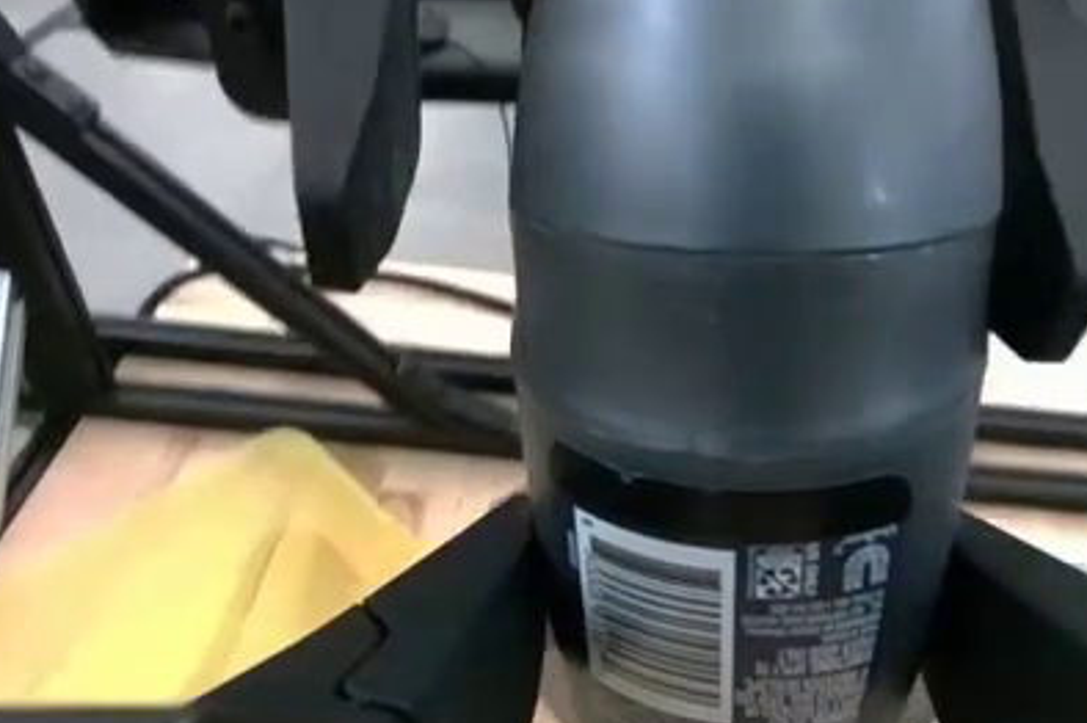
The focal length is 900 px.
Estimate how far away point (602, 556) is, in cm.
8.1
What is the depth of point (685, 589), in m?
0.078
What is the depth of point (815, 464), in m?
0.072
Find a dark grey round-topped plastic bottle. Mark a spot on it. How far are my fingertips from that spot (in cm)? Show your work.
Where the fingertips would meet: at (730, 534), depth ≈ 10.9 cm
Dark grey round-topped plastic bottle: at (757, 194), depth ≈ 6.4 cm
Forward = object depth - fingertip depth = 6.4 - 10.9 = -4.5 cm
Right of the fingertips ≈ -0.2 cm
Down from the fingertips ≈ -3.2 cm
Straight-line distance = √(forward² + right² + down²) = √((-4.5)² + (-0.2)² + (-3.2)²) = 5.5 cm
